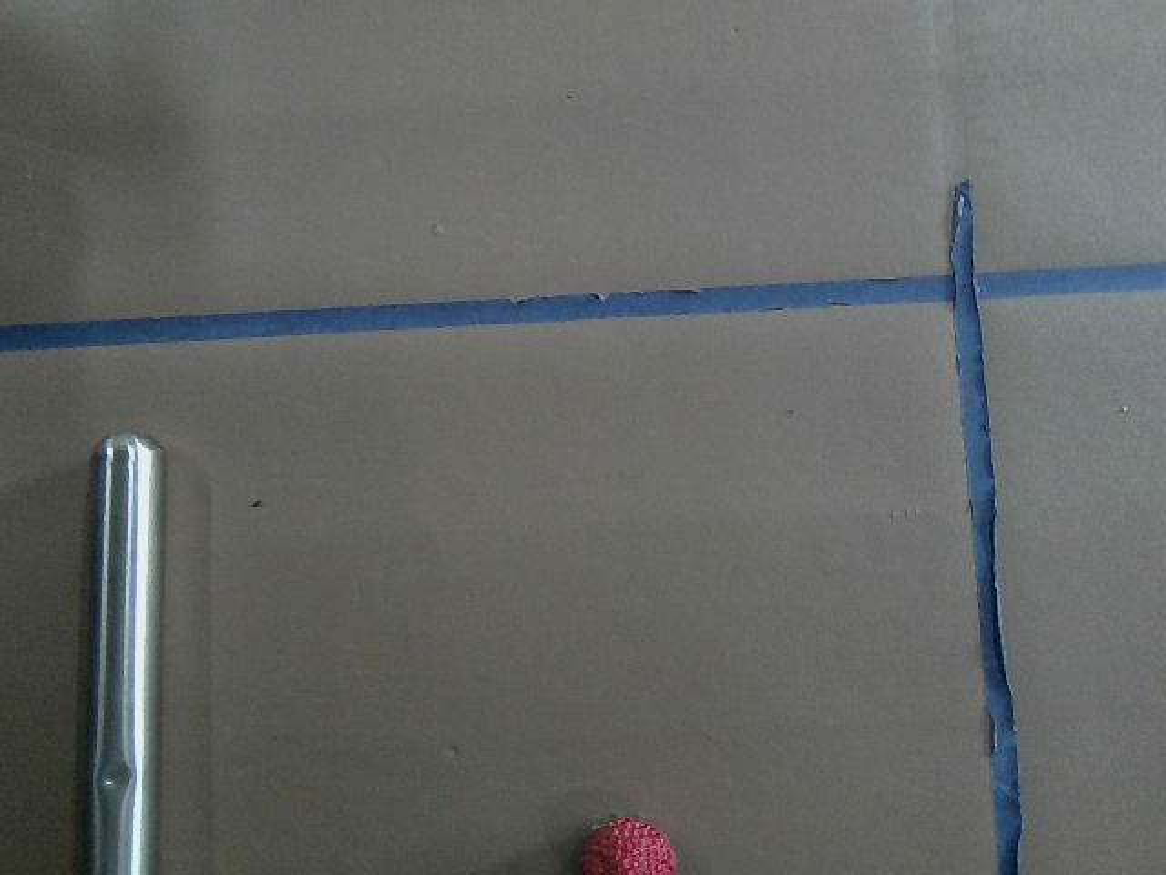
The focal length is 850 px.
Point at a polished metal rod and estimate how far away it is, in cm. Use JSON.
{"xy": [121, 658], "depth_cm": 28.9}
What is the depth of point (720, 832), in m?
0.298
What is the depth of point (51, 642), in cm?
30.8
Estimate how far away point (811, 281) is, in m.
0.312
